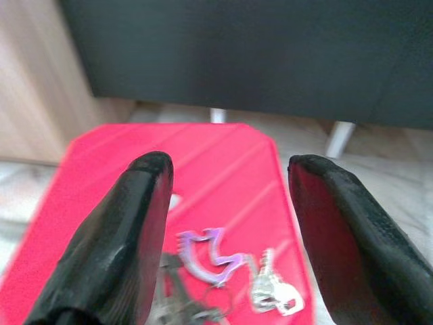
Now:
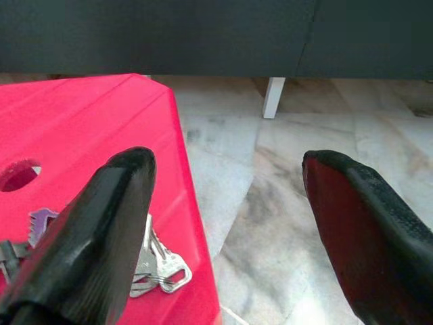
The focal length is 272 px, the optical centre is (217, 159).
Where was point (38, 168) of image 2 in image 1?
[177, 197]
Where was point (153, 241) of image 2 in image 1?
[271, 271]
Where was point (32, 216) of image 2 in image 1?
[178, 236]
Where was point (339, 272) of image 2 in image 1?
on the gripper
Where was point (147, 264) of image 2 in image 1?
[267, 290]
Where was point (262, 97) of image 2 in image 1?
[326, 135]
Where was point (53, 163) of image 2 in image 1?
[187, 195]
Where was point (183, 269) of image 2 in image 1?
[294, 299]
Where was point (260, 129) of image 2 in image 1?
hidden
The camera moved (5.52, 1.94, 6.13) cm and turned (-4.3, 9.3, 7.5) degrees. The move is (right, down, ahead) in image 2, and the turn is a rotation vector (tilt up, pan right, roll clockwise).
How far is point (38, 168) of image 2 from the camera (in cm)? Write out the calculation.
In image 1: (177, 197)
Lens distortion: small
Without the rotation = (177, 197) rotated by (4.3, -9.3, -7.5) degrees = (135, 185)
Shift in x = 135 - 38 = 97 px
Pixels from centre = 135 - 217 = -82 px
Depth = (focal length * move right - pixels from centre * move ahead) / shift = (272 * 5.52 - (-82) * 6.13) / 97 = (1501.44 - (-502.66)) / 97 = 2004.1 / 97 = 20.7 cm
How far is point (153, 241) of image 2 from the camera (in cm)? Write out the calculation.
In image 1: (271, 271)
Lens distortion: small
Without the rotation = (271, 271) rotated by (4.3, -9.3, -7.5) degrees = (238, 241)
Shift in x = 238 - 153 = 85 px
Pixels from centre = 238 - 217 = 21 px
Depth = (focal length * move right - pixels from centre * move ahead) / shift = (272 * 5.52 - 21 * 6.13) / 85 = (1501.44 - 128.73) / 85 = 1372.71 / 85 = 16.1 cm
